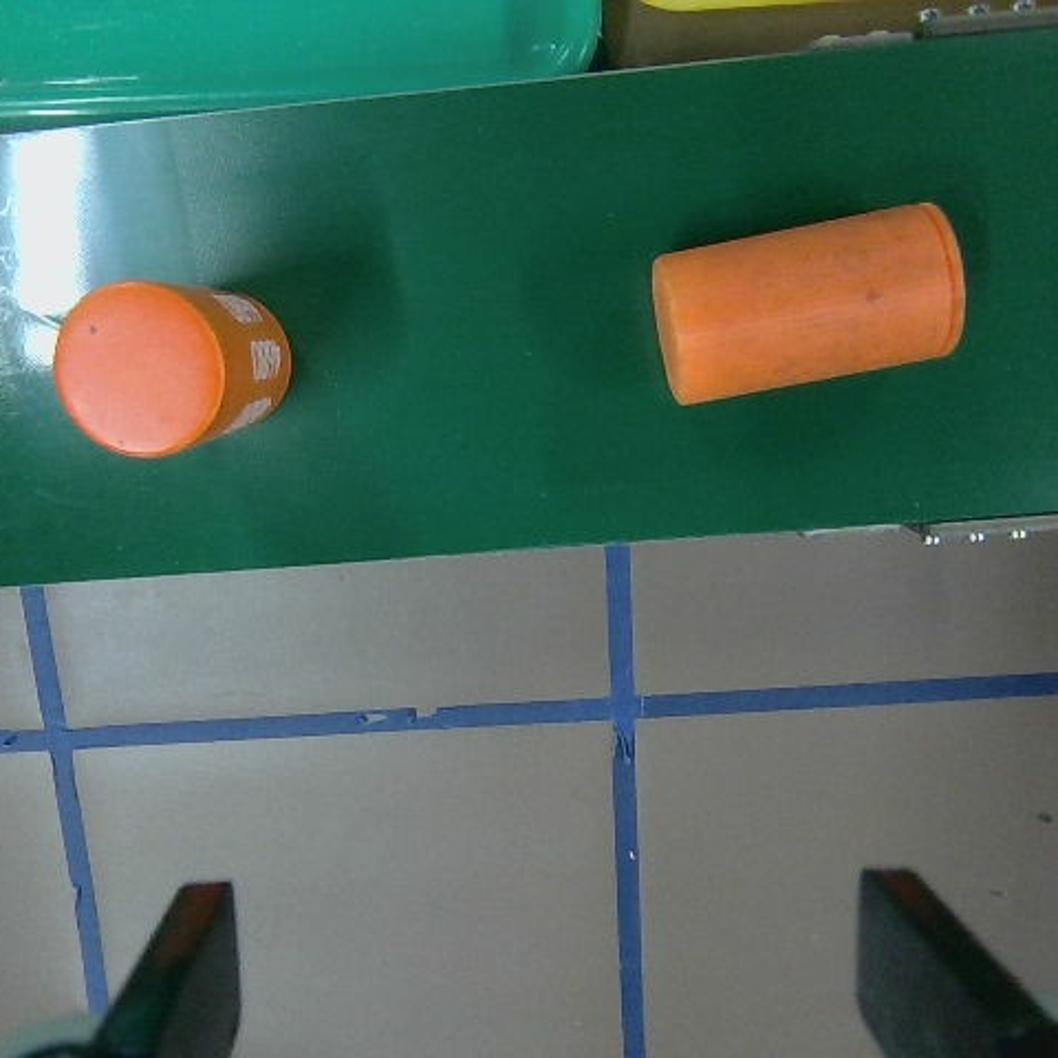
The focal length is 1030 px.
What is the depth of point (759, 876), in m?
0.446
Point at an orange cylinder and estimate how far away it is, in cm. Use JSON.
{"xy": [849, 296], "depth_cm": 28.7}
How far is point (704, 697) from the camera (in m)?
0.431
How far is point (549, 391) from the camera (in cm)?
33.6
